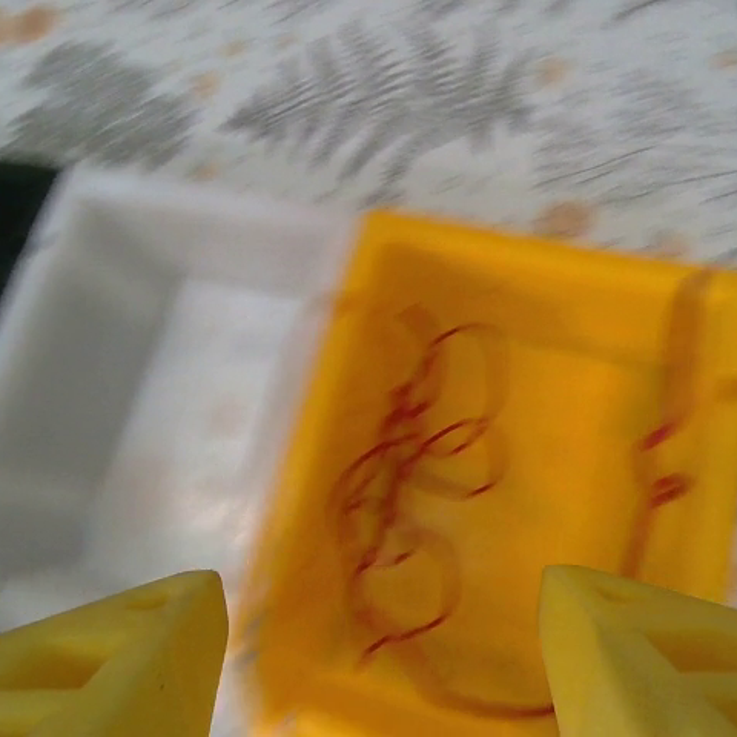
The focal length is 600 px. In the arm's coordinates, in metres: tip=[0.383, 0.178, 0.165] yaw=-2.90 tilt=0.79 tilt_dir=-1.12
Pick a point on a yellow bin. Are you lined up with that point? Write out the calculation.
Yellow bin: at (555, 254)
Spot straight below the gripper: (459, 580)
Gap right in the picture ≈ 0.041 m
Gap up in the picture ≈ 0.096 m
Picture right, in the arm's axes = (cos(yaw), sin(yaw)) = (cos(-2.90), sin(-2.90)) = (-0.971, -0.239)
Picture up, in the arm's axes = (-sin(yaw), cos(yaw)) = (0.239, -0.971)
Move = gap right × picture right + gap up × picture up = 0.041 × (-0.971, -0.239) + 0.096 × (0.239, -0.971) = (-0.017, -0.103) m
Goal = tip + move = (0.383, 0.178) + (-0.017, -0.103) = (0.366, 0.075) m
Length of the move = √((-0.017)² + (-0.103)²) = 0.104 m
Lined up (within 0.02 m)? 0.104 ≥ 0.02, so no
